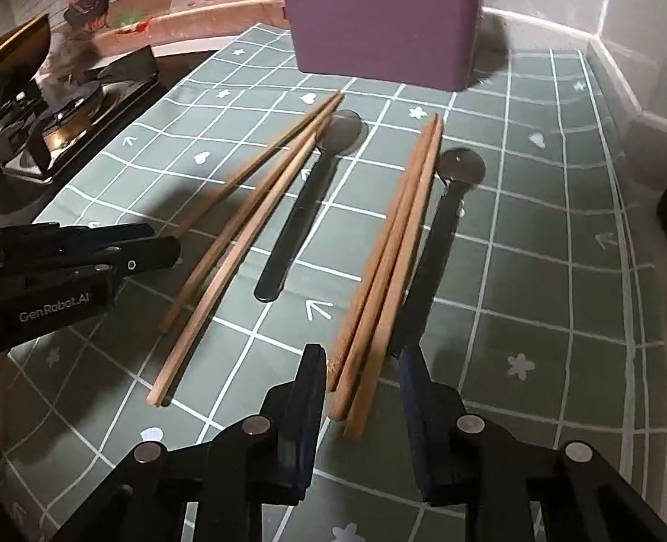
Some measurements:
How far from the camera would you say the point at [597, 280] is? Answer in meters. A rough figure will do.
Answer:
0.16 m.
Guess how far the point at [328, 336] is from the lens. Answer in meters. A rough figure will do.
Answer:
0.17 m.
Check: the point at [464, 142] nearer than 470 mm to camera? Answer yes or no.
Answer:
Yes.
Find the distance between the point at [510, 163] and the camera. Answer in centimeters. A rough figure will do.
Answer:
23 cm.
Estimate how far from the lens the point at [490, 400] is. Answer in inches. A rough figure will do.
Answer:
6 in.
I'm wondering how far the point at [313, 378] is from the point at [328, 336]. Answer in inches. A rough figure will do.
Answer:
3 in.
